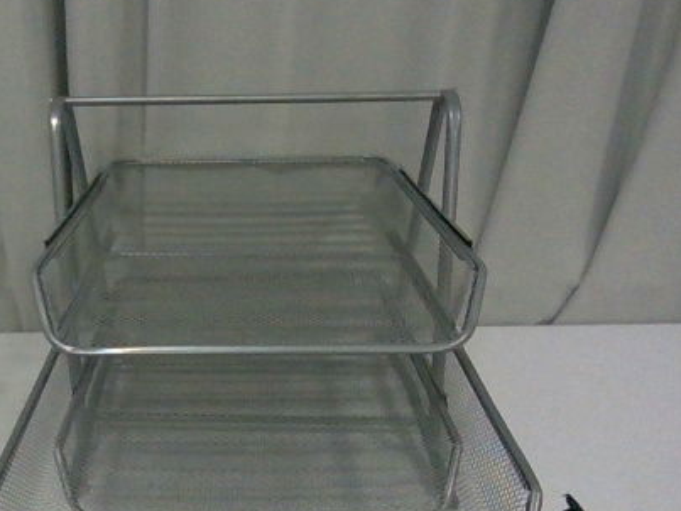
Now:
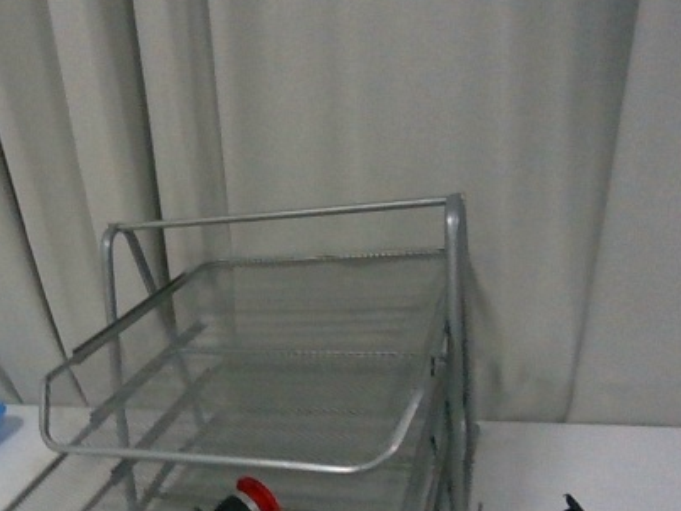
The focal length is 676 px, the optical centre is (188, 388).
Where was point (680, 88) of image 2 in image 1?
[316, 25]
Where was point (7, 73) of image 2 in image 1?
out of view
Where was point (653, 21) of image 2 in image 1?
out of view
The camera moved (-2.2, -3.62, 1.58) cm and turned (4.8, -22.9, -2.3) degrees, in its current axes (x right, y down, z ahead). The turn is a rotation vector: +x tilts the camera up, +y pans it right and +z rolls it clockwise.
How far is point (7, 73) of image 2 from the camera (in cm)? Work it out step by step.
Same point in image 1: out of view, so can't triangulate
Depth by eye ≈ 67.2 cm
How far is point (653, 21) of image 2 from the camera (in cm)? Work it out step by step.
Same point in image 1: out of view, so can't triangulate
Depth by eye ≈ 48.2 cm
